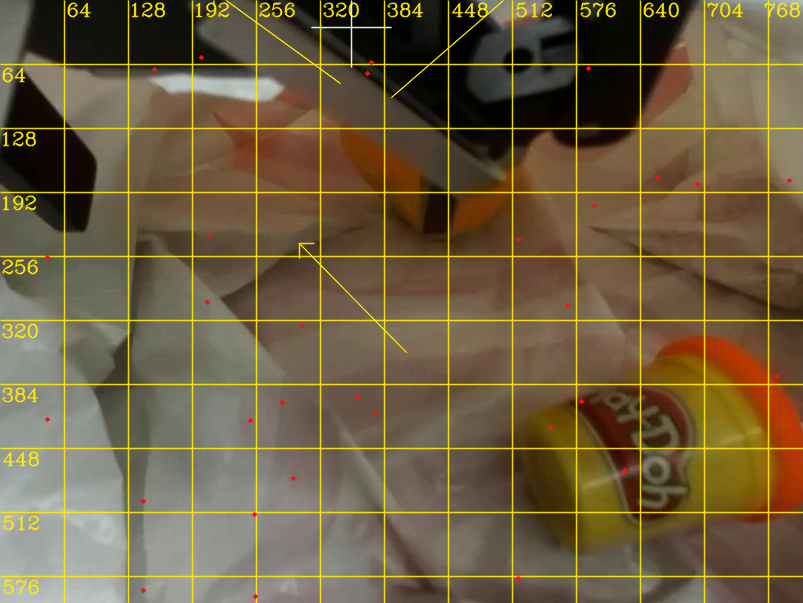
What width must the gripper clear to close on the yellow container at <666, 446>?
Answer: About 43 mm
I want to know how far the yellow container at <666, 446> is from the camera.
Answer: About 150 mm
